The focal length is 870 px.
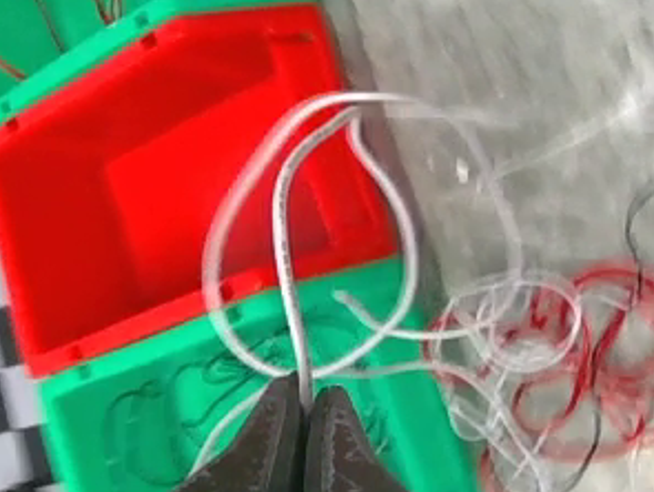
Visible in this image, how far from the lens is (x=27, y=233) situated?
431mm

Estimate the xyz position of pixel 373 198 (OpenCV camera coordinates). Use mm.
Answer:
(20, -20, 381)

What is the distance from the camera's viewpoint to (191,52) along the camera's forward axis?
0.384m

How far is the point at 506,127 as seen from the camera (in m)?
0.383

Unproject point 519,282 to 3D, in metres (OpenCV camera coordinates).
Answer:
(0.085, 0.016, 0.379)

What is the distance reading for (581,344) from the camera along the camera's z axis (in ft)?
1.203

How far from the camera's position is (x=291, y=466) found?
0.103 m

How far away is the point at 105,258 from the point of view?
46.8 cm

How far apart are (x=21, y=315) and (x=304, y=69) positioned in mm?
177

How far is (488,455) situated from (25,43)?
0.325 metres

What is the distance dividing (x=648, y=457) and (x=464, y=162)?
15.0 centimetres

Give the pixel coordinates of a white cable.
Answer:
(289, 238)

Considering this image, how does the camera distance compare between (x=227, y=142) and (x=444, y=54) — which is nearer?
(x=444, y=54)

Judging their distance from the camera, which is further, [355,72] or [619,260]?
[355,72]

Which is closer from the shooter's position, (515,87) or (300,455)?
(300,455)

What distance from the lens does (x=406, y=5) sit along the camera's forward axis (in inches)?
15.93

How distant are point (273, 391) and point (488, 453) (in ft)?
0.899

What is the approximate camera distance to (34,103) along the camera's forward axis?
40.9 cm
